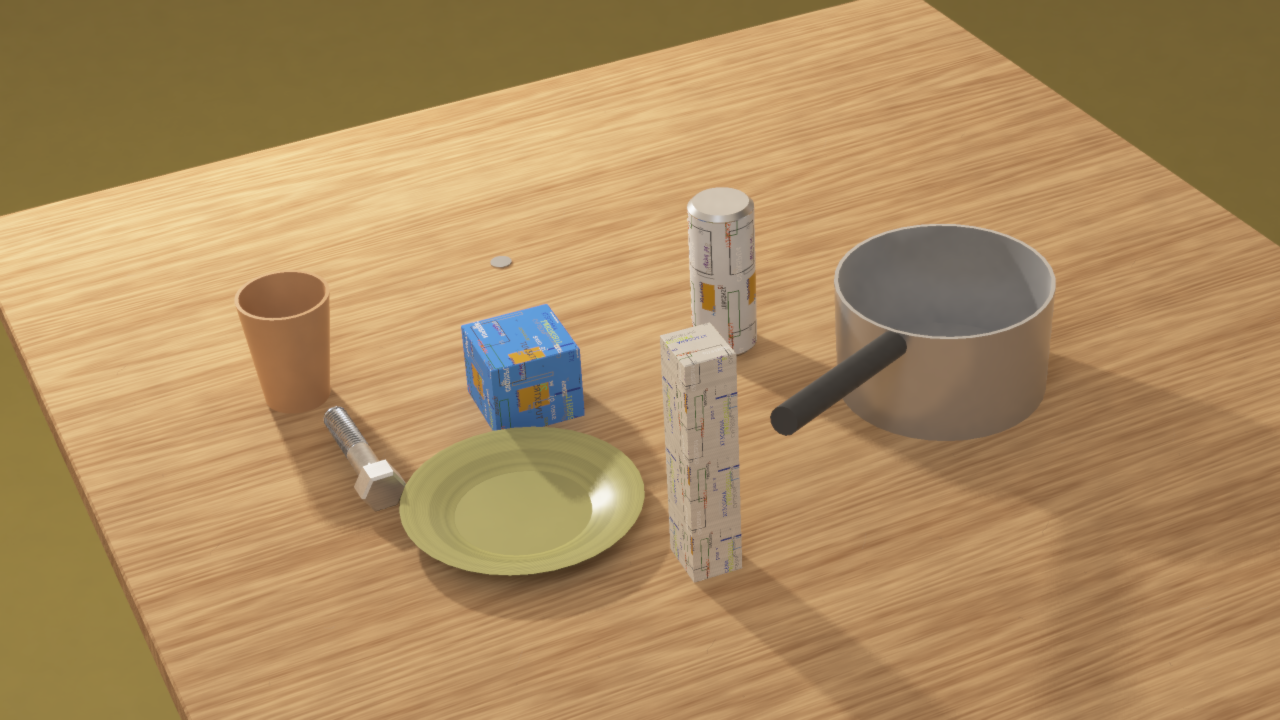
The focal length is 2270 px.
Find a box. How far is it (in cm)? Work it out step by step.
Location: (702, 450)
Opposite edges: (666, 454), (738, 451)
Size in the image = sqrt((738 - 666)**2 + (454 - 451)**2) = 72 px
Actual size ~ 5.2 cm
Distance from the camera = focal length * actual size / size in the image = 2270 * 5.2 / 72 = 163.9 cm
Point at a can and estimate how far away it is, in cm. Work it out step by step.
Location: (723, 265)
Opposite edges: (690, 272), (755, 271)
Size in the image = sqrt((755 - 690)**2 + (272 - 271)**2) = 65 px
Actual size ~ 5.2 cm
Distance from the camera = focal length * actual size / size in the image = 2270 * 5.2 / 65 = 181.6 cm
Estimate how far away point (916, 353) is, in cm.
169.6
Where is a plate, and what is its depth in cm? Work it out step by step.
Location: (521, 500)
Opposite edges: (400, 501), (643, 501)
Size in the image = 643 - 400 = 243 px
Actual size ~ 18.0 cm
Distance from the camera = focal length * actual size / size in the image = 2270 * 18.0 / 243 = 168.1 cm
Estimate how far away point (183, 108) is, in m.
4.11
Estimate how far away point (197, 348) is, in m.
1.90
